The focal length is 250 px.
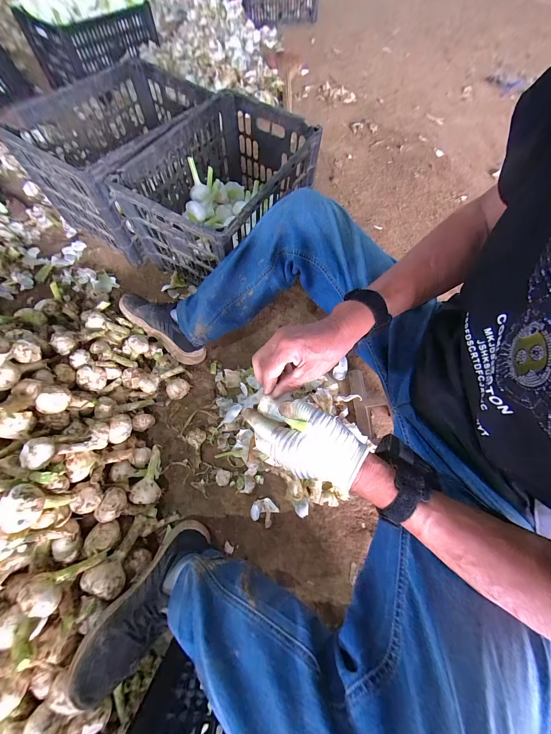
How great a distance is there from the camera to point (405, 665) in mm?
221

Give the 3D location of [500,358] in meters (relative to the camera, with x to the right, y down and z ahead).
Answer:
(0.213, -0.008, 0.240)

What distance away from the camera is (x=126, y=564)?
469mm

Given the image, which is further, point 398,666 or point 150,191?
point 150,191

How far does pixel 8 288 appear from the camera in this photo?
77.6cm

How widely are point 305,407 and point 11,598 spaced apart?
573 mm

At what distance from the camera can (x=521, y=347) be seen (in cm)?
21.5

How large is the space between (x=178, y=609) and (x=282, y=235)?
0.642 m

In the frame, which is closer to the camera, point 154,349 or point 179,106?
point 154,349

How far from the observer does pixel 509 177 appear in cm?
26.0

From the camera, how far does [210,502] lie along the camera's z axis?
1.852 feet

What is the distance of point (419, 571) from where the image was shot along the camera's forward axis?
0.891ft

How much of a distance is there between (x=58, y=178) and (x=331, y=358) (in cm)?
83.6

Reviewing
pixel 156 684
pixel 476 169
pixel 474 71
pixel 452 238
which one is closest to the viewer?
pixel 452 238

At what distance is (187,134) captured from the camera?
0.684 m

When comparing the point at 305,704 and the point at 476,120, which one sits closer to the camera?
the point at 305,704

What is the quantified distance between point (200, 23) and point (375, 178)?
1884 millimetres

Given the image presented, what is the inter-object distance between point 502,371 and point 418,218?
3.048 feet

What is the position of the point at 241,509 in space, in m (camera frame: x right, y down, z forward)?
(-0.075, 0.317, 0.563)

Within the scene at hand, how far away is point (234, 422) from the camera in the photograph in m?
0.616

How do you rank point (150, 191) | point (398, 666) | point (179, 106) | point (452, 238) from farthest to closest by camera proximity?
1. point (179, 106)
2. point (150, 191)
3. point (452, 238)
4. point (398, 666)

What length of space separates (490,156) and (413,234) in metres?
0.601

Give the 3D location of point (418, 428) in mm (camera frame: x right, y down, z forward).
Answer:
(213, 92, 378)
